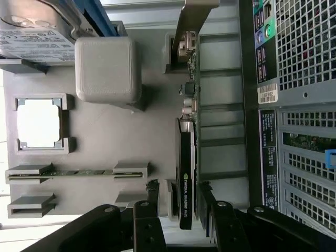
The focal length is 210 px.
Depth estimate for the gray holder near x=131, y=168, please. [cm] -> It's roughly 21.3 centimetres from the lens.
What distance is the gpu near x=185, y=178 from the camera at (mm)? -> 159 millimetres or so.
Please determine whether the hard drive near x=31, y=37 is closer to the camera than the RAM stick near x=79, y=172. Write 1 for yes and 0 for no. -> 1
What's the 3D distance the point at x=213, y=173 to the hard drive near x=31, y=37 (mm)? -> Somewhere around 215 millimetres.
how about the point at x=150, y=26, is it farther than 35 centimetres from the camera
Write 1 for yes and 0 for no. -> 0
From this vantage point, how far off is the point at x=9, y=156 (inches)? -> The depth is 9.2 inches.
